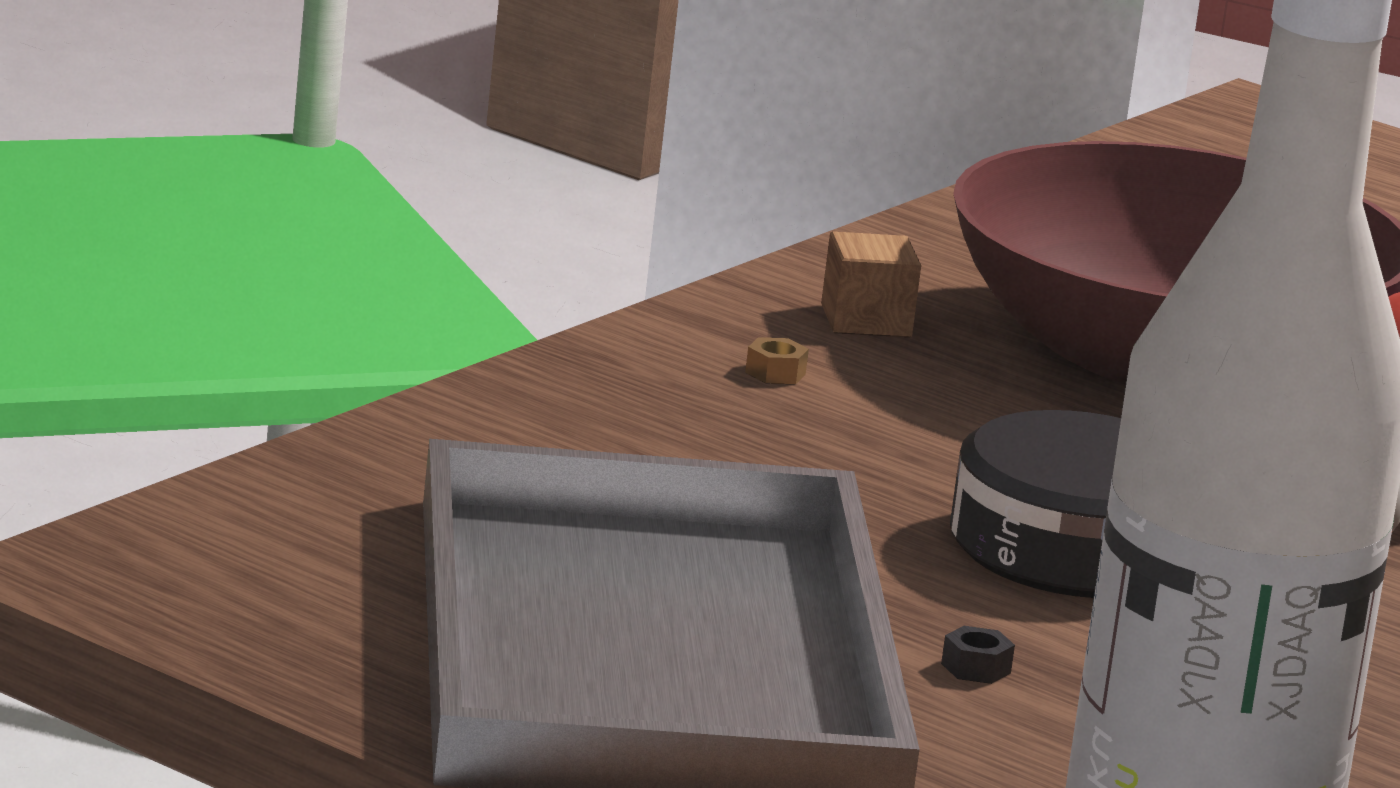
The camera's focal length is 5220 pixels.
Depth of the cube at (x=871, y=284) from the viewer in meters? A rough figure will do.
1.9 m.
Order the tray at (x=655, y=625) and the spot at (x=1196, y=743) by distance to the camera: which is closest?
The spot at (x=1196, y=743).
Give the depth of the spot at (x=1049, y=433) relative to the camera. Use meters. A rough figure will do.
1.7 m.
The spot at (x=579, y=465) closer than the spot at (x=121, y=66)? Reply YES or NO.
YES.
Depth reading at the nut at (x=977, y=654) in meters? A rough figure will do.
1.6 m.
